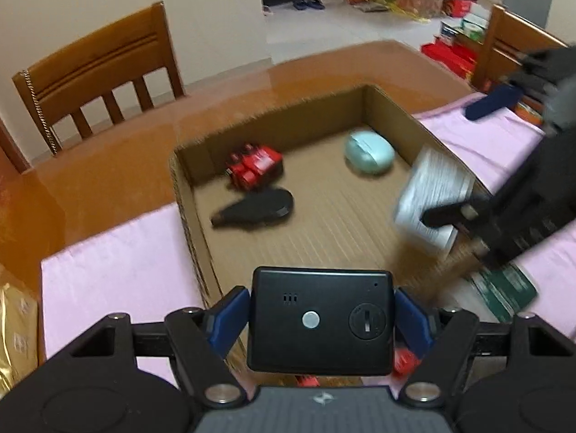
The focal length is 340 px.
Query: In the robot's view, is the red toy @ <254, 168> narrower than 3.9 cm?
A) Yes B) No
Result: B
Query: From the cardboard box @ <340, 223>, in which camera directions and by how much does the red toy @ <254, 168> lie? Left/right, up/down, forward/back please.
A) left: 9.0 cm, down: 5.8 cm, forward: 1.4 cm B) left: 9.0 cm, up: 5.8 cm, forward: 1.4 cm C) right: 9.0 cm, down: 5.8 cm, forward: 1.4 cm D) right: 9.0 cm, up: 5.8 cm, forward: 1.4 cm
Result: B
